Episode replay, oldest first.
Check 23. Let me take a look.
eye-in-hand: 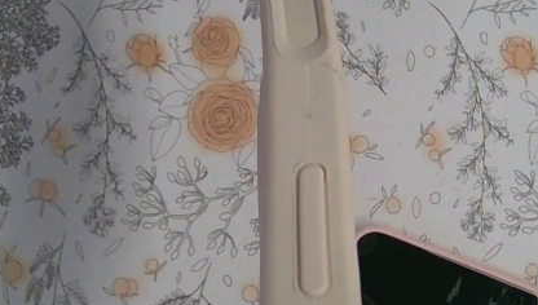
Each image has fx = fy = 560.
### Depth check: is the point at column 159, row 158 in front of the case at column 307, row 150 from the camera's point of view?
No

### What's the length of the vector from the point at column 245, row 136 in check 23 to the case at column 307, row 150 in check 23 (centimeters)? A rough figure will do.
23 cm

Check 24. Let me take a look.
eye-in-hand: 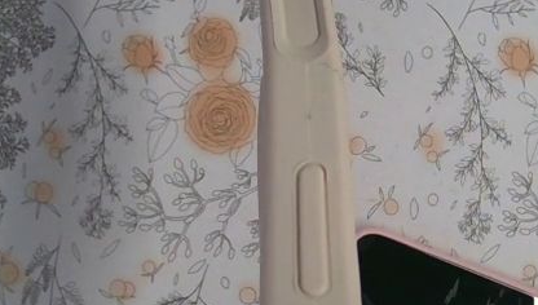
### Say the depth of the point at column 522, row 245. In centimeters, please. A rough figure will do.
29 cm

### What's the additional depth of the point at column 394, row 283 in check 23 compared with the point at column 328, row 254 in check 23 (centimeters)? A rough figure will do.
21 cm

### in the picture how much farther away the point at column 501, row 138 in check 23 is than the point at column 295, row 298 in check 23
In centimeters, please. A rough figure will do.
23 cm

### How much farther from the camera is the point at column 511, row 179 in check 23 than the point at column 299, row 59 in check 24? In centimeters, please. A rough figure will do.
21 cm

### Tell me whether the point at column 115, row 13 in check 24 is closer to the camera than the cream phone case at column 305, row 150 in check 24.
No

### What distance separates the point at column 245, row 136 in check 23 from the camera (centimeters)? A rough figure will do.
30 cm

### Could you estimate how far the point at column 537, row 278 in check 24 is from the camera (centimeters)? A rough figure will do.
29 cm

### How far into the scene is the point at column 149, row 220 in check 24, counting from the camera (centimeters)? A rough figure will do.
30 cm

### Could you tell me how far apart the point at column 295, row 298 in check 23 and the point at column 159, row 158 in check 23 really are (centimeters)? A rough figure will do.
25 cm

